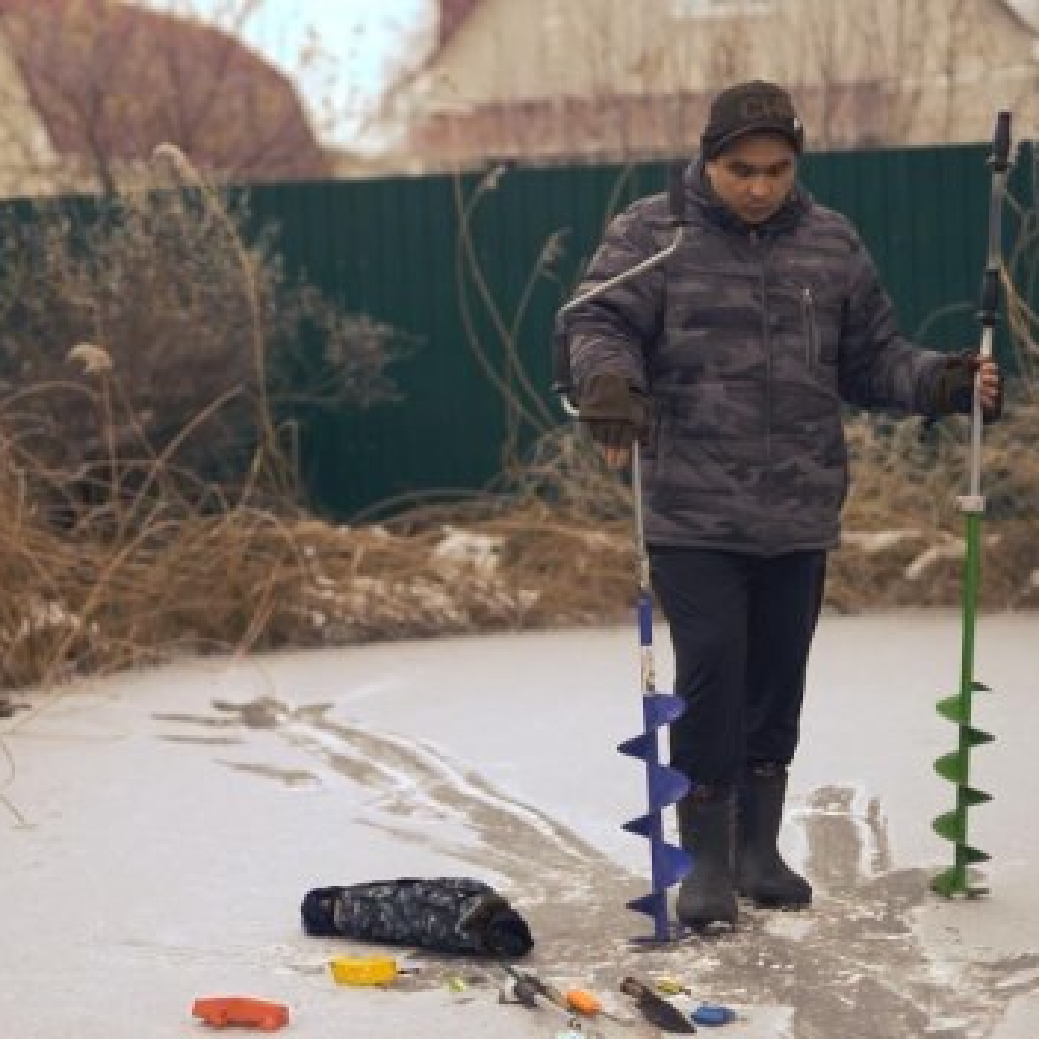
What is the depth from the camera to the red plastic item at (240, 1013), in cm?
407.8
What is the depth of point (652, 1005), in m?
4.008
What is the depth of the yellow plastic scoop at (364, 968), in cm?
432.8
